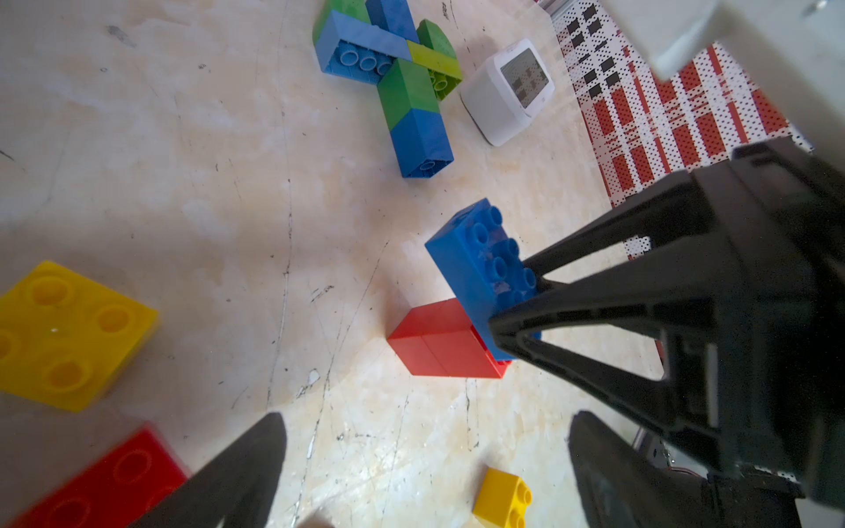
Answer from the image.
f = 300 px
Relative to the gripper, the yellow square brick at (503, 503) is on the right.
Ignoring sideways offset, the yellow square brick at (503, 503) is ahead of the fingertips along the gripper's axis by 2 in.
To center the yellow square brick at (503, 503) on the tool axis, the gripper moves 2 in right and 6 in down.
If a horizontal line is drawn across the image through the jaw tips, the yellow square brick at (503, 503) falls below it.
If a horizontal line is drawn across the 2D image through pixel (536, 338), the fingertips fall below it.
